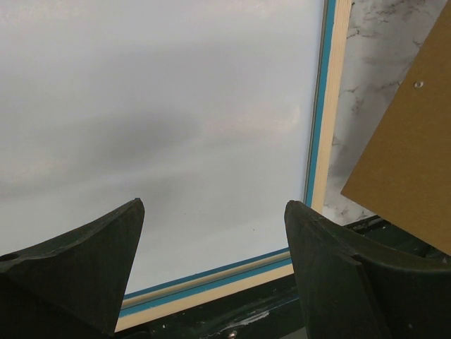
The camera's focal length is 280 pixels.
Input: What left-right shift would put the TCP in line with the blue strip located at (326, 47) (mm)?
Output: right by 85
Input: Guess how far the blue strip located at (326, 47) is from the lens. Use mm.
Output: 218
